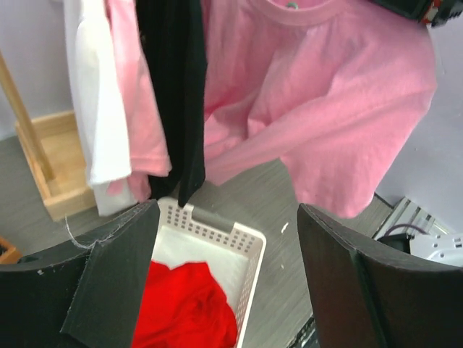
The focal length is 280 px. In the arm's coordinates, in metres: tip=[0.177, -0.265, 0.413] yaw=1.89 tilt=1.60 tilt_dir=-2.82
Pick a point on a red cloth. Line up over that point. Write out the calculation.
Red cloth: at (185, 311)
Going straight down, the gripper lands at: (186, 333)
Gap right in the picture ≈ -0.005 m
Gap up in the picture ≈ 0.024 m
Picture right, in the arm's axes = (cos(yaw), sin(yaw)) = (cos(1.89), sin(1.89)) = (-0.314, 0.949)
Picture up, in the arm's axes = (-sin(yaw), cos(yaw)) = (-0.949, -0.314)
Move = gap right × picture right + gap up × picture up = -0.005 × (-0.314, 0.949) + 0.024 × (-0.949, -0.314) = (-0.021, -0.012) m
Target = tip + move = (0.177, -0.265) + (-0.021, -0.012) = (0.156, -0.277) m
Length of the move = √((-0.021)² + (-0.012)²) = 0.024 m
Lined up before the move (within 0.02 m)? 0.024 ≥ 0.02, so no
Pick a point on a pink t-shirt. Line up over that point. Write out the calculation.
Pink t-shirt: at (322, 87)
Going straight down, the gripper lands at: (186, 333)
Gap right in the picture ≈ 0.141 m
Gap up in the picture ≈ 0.264 m
Picture right, in the arm's axes = (cos(yaw), sin(yaw)) = (cos(1.89), sin(1.89)) = (-0.314, 0.949)
Picture up, in the arm's axes = (-sin(yaw), cos(yaw)) = (-0.949, -0.314)
Move = gap right × picture right + gap up × picture up = 0.141 × (-0.314, 0.949) + 0.264 × (-0.949, -0.314) = (-0.295, 0.051) m
Target = tip + move = (0.177, -0.265) + (-0.295, 0.051) = (-0.118, -0.214) m
Length of the move = √((-0.295)² + 0.051²) = 0.299 m
Lined up before the move (within 0.02 m)? 0.299 ≥ 0.02, so no
